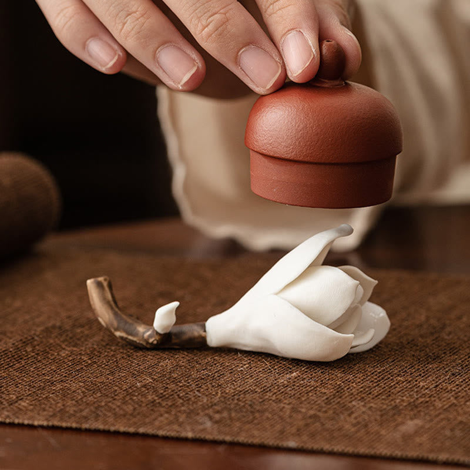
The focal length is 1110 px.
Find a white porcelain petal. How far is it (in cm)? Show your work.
Position in the image: (276, 331)
Opposite edges: (207, 322), (351, 343)
Apparent size = sqrt((351 - 207)**2 + (343 - 322)**2) = 146 px
Actual size ~ 4.4 cm
Depth = focal length * actual size / apparent size = 1110 * 4.4 / 146 = 33.5 cm
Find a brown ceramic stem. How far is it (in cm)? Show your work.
Position in the image: (137, 326)
Opposite edges: (90, 299), (206, 345)
Apparent size = sqrt((206 - 90)**2 + (345 - 299)**2) = 125 px
Actual size ~ 3.9 cm
Depth = focal length * actual size / apparent size = 1110 * 3.9 / 125 = 34.6 cm
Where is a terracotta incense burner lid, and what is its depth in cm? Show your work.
Position in the image: (324, 141)
Opposite edges: (248, 147), (401, 134)
Apparent size = sqrt((401 - 248)**2 + (147 - 134)**2) = 154 px
Actual size ~ 4.4 cm
Depth = focal length * actual size / apparent size = 1110 * 4.4 / 154 = 31.7 cm
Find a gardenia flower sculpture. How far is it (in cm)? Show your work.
Position in the image: (272, 311)
Opposite edges: (106, 325), (383, 309)
Apparent size = sqrt((383 - 106)**2 + (325 - 309)**2) = 277 px
Actual size ~ 8.4 cm
Depth = focal length * actual size / apparent size = 1110 * 8.4 / 277 = 33.7 cm
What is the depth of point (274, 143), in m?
0.323
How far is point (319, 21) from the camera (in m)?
0.356
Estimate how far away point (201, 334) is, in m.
0.348
